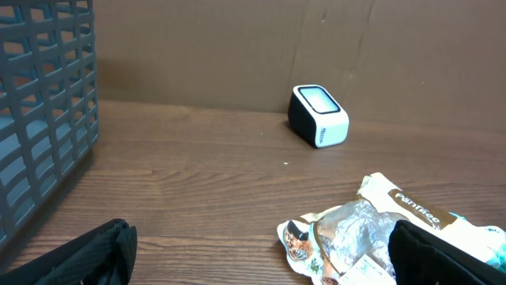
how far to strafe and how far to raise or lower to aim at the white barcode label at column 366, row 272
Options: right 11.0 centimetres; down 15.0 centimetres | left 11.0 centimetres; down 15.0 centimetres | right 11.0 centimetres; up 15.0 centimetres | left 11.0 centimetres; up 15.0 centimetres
right 11.0 centimetres; down 15.0 centimetres
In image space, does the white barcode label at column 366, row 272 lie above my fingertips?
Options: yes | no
no
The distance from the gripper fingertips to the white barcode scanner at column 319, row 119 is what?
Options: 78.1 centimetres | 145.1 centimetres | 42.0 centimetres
42.0 centimetres
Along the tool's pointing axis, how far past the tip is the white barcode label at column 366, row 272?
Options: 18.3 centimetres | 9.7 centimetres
9.7 centimetres
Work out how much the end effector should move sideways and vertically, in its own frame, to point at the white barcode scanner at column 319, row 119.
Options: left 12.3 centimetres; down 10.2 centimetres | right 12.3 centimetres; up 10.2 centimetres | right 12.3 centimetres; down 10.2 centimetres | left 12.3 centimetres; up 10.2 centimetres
right 12.3 centimetres; down 10.2 centimetres
